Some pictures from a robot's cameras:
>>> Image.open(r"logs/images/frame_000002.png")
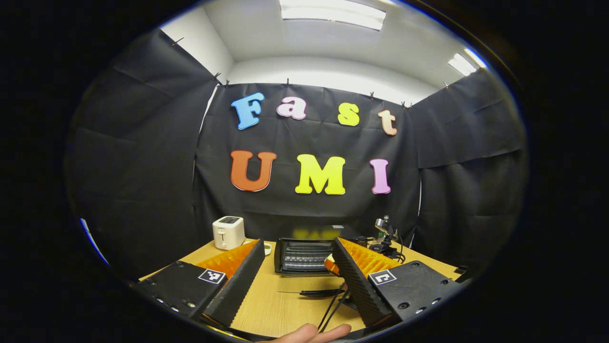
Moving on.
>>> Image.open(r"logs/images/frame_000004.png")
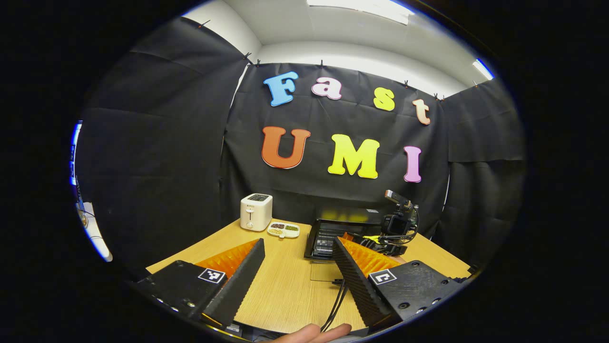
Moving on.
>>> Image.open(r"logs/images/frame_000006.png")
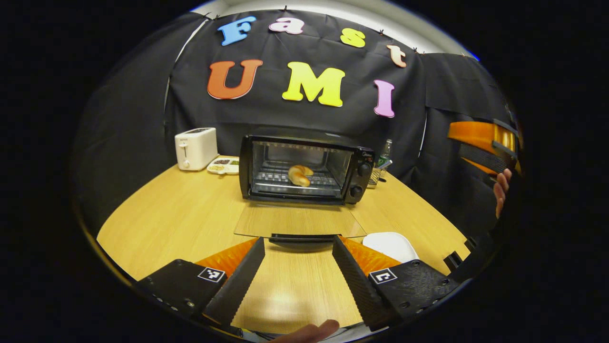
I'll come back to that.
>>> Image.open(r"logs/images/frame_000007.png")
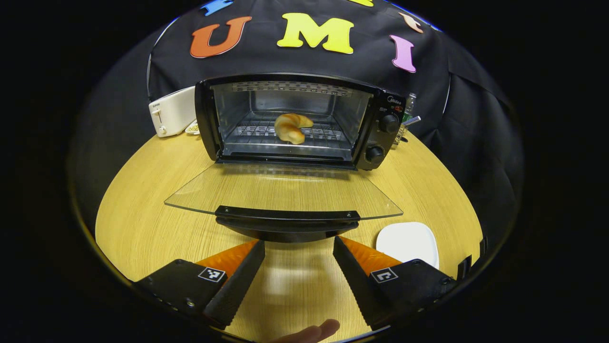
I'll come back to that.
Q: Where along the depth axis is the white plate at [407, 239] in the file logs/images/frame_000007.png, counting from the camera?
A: Roughly 6.8 inches
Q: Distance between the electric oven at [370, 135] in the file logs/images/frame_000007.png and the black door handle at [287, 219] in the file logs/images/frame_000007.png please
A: Roughly 7.5 inches
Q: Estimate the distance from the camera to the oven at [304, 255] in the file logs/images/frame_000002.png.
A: Roughly 22.1 inches
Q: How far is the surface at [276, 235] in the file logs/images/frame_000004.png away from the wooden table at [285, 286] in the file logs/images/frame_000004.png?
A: Roughly 12.0 inches
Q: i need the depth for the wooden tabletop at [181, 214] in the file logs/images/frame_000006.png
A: Roughly 10.3 inches
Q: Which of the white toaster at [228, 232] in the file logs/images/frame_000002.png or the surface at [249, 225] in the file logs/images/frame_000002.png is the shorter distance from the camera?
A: The white toaster at [228, 232] in the file logs/images/frame_000002.png
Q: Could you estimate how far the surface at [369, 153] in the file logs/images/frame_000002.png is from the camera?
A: Roughly 39.3 inches
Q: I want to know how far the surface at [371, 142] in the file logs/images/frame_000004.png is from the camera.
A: Roughly 34.4 inches
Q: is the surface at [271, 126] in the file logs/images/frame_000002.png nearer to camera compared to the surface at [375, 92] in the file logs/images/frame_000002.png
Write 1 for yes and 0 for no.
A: 1
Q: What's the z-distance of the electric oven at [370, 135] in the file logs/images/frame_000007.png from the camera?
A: Roughly 8.5 inches
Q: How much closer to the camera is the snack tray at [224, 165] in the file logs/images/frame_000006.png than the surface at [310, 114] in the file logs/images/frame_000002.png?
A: 19.5 inches
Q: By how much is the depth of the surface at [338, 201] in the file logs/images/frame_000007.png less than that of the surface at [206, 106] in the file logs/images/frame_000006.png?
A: 15.1 inches
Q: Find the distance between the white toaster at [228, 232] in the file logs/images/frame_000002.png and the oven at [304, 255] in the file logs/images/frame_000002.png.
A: Roughly 13.7 inches
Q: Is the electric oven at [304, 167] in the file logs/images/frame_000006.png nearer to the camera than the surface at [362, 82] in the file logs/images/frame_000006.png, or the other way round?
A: The electric oven at [304, 167] in the file logs/images/frame_000006.png
